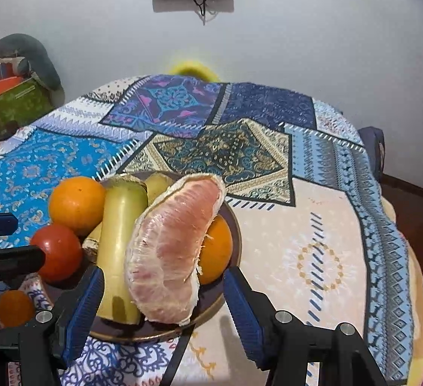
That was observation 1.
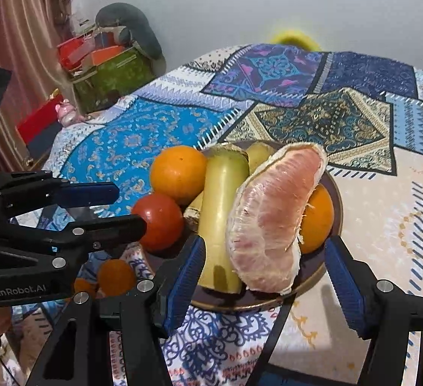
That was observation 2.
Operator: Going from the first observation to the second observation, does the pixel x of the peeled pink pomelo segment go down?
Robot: no
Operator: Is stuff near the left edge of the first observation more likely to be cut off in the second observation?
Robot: no
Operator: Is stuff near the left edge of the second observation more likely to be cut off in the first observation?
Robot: yes
